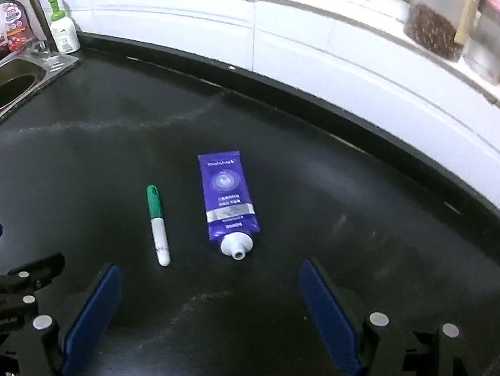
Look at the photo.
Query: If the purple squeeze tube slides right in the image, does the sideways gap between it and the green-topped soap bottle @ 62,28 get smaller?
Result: no
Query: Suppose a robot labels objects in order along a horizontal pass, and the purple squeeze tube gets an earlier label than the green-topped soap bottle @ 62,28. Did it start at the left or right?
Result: right
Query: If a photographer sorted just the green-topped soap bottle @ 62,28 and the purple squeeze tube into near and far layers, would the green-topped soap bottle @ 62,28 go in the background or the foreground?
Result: the background
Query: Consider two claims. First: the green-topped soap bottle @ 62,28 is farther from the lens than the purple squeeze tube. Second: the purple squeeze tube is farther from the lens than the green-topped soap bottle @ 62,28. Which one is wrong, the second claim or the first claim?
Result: the second claim
